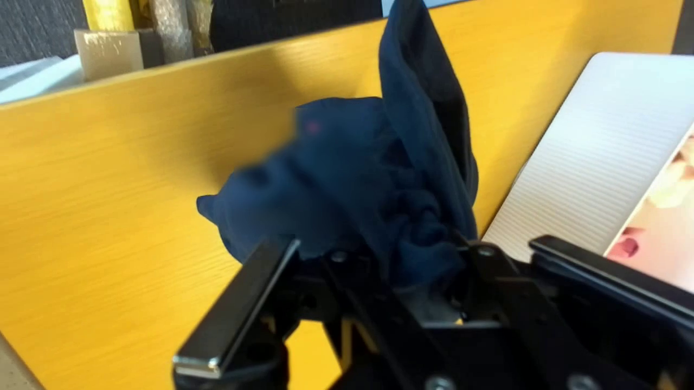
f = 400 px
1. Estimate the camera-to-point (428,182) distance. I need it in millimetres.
171 mm
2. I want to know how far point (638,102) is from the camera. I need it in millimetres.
450 mm
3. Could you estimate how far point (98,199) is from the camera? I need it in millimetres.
371 mm
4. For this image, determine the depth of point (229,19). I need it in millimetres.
1026 mm
